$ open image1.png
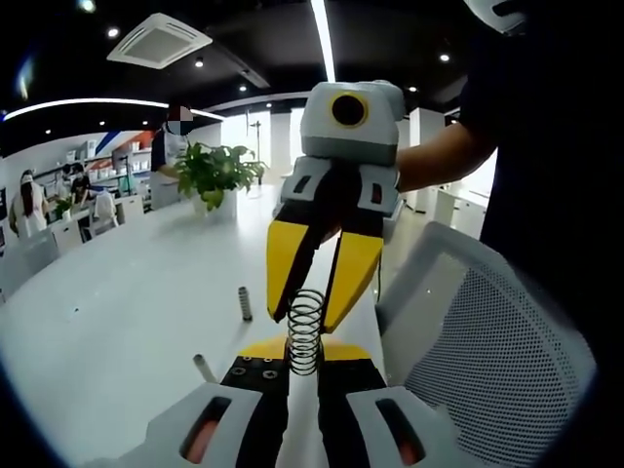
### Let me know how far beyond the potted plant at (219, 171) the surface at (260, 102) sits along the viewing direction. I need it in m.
3.80 meters.

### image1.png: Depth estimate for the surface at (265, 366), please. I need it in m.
0.08 meters.

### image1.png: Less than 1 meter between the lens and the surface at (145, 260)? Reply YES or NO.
YES.

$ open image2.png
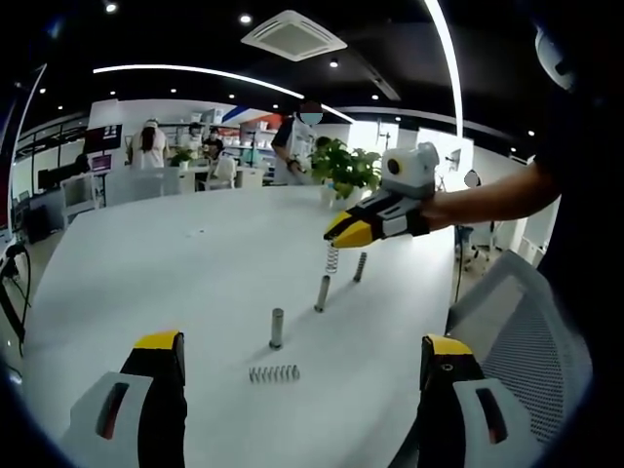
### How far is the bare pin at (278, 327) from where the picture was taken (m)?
0.21 meters.

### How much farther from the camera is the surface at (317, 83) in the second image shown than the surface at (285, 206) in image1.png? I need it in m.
3.77 meters.

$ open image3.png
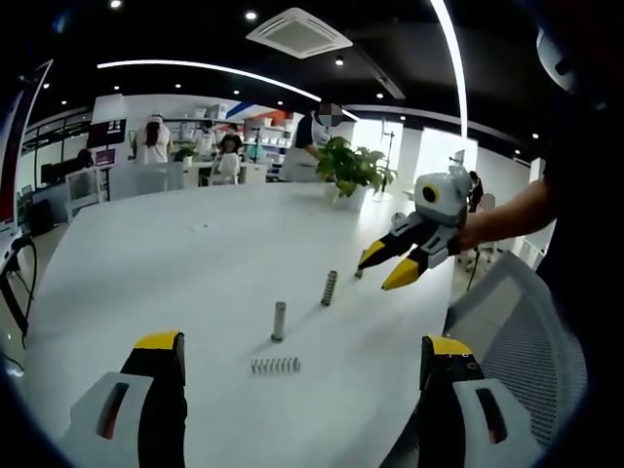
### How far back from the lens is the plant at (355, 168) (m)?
0.84 meters.

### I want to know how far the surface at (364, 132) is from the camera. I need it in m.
5.02 meters.

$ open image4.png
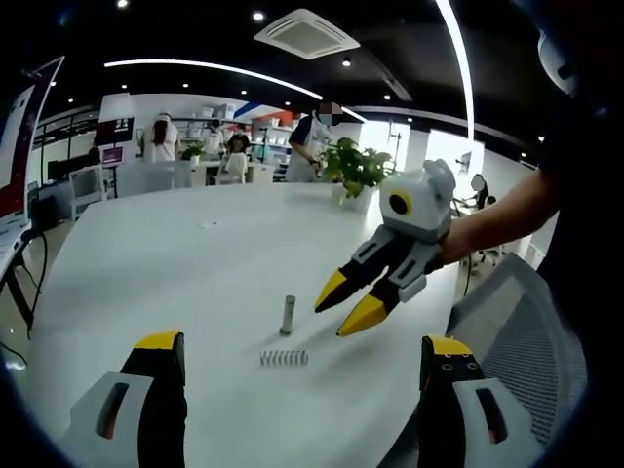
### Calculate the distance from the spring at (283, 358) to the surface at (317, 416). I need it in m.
0.08 meters.

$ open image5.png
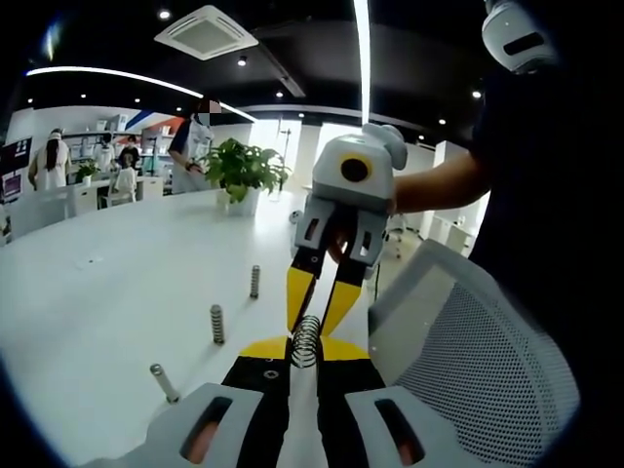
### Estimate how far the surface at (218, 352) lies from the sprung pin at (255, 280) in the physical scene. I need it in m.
0.14 meters.

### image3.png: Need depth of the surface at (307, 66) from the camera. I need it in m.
3.25 meters.

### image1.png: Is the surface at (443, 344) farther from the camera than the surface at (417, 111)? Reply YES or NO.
NO.

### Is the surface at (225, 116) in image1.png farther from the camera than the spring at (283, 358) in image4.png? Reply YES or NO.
YES.

